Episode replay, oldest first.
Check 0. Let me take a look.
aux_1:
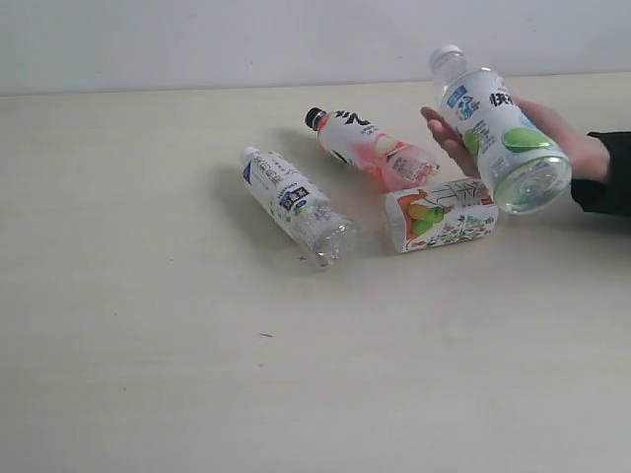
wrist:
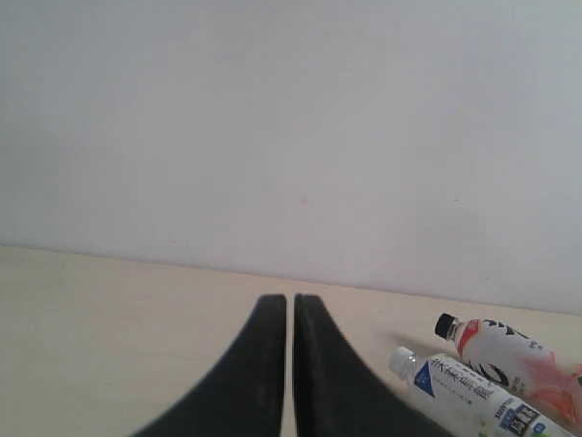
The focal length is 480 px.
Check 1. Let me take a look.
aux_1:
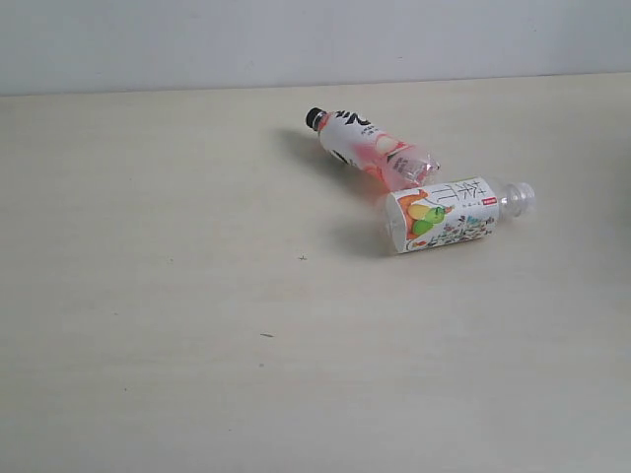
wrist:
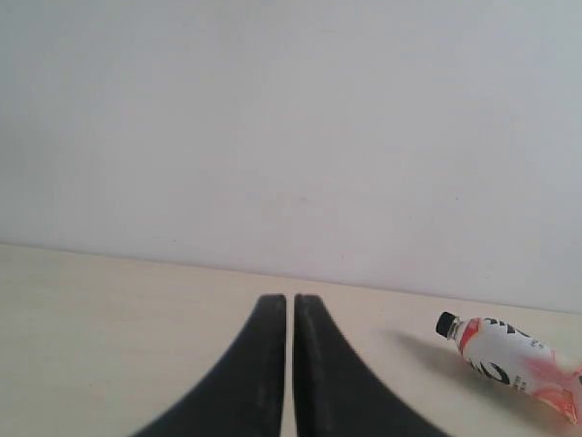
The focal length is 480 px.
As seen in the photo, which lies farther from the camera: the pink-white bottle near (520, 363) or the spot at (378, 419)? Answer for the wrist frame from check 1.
pink-white bottle near (520, 363)
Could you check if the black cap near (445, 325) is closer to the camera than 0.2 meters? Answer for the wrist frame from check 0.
no
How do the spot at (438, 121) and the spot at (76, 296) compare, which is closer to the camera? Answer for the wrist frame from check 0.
spot at (76, 296)
